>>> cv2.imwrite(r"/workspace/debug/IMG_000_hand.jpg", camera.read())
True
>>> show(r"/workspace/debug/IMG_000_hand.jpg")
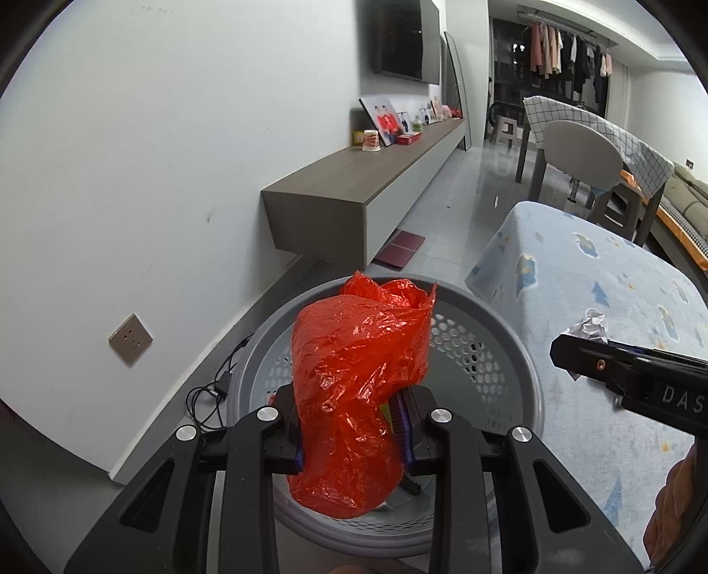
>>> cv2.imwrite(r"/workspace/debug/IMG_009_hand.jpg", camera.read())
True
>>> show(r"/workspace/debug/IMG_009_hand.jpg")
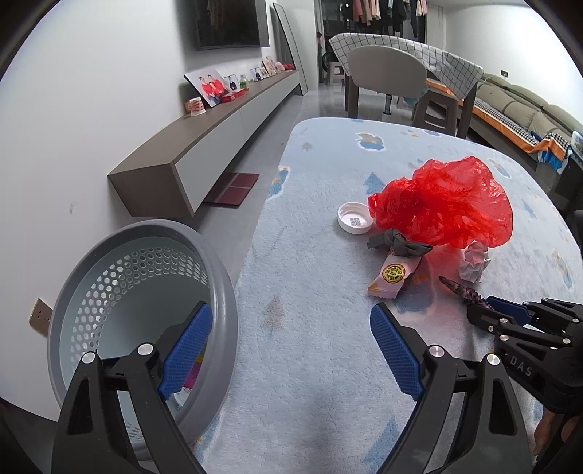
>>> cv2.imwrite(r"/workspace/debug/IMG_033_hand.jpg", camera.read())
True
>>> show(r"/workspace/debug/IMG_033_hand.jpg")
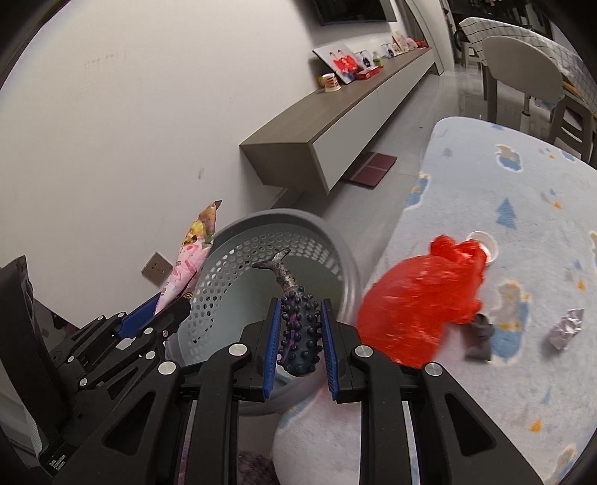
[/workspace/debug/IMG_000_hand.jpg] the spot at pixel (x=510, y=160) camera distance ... 2486 millimeters.
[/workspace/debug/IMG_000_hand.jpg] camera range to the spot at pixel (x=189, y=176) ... 475 millimeters.
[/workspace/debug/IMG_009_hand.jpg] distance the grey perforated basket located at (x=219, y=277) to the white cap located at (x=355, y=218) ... 156 millimeters.
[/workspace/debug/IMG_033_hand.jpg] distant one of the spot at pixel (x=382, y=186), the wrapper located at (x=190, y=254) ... The spot at pixel (x=382, y=186).
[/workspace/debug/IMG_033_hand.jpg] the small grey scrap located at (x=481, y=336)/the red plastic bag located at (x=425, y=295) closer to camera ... The red plastic bag.
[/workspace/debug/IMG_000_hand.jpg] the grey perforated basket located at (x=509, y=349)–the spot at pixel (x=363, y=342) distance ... 194 millimeters.
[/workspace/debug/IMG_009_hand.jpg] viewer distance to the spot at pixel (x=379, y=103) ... 2299 millimeters.
